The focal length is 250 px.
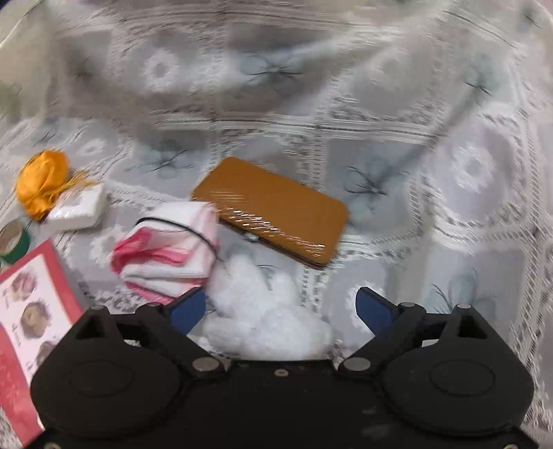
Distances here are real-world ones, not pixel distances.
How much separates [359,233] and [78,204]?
273mm

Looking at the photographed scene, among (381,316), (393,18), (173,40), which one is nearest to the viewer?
(381,316)

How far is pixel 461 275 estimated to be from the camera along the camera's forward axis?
0.155 meters

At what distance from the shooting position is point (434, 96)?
0.607ft

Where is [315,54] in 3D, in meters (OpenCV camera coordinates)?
(0.030, -0.160, 0.200)

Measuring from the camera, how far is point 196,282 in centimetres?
17.4

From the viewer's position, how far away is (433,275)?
6.31 inches

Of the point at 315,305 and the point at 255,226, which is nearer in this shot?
the point at 315,305

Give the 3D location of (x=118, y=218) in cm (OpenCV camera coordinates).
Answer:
(-16.2, -0.8, 21.8)

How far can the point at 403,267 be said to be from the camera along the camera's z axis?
0.628 ft

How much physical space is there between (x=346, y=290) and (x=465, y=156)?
6.33 inches

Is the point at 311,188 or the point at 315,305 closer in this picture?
the point at 315,305

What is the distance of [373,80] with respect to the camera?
0.623 ft

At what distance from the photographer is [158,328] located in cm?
7.0

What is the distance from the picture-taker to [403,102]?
19.5cm

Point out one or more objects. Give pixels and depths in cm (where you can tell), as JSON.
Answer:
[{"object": "white fluffy wad", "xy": [263, 311]}, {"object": "folded pink-and-white cloth", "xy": [173, 242], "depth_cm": 16.5}, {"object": "brown case", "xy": [273, 211], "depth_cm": 24.3}]

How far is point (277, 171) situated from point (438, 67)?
7.66 inches

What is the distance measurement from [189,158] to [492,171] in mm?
310
